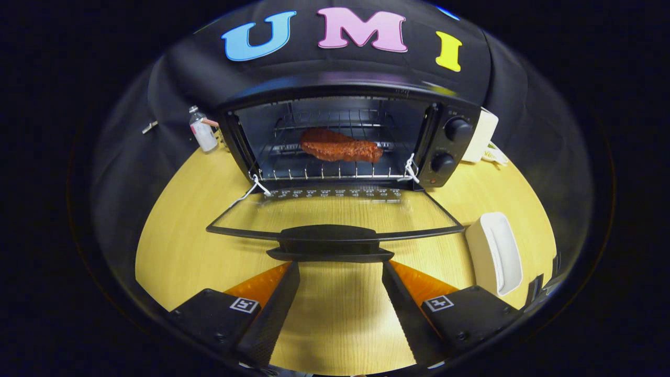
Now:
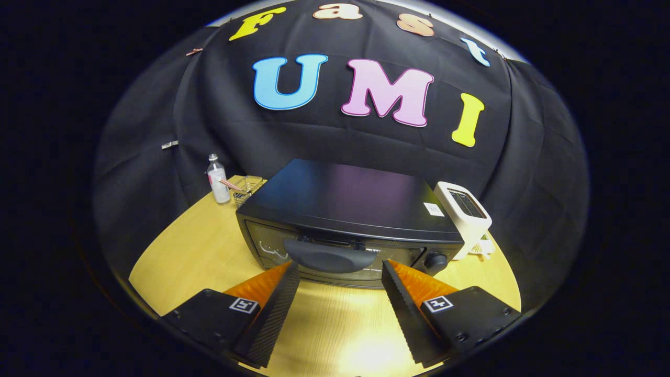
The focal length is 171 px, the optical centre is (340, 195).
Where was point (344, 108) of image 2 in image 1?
[321, 43]
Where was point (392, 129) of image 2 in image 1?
[374, 56]
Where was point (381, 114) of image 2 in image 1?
[359, 44]
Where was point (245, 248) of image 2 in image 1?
[238, 176]
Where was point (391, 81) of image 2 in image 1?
[364, 20]
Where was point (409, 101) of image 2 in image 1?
[385, 34]
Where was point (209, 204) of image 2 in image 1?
[196, 158]
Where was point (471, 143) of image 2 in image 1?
[457, 68]
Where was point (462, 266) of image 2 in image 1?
[481, 172]
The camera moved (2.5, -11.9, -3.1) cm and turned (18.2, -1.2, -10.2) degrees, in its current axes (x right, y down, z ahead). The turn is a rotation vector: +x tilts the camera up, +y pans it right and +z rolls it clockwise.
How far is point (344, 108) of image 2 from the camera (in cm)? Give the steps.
In image 1: (321, 43)
Lens distortion: too large to triangulate
Estimated depth ~ 61.2 cm
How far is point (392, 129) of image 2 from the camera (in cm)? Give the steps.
In image 1: (374, 56)
Lens distortion: too large to triangulate
Estimated depth ~ 63.9 cm
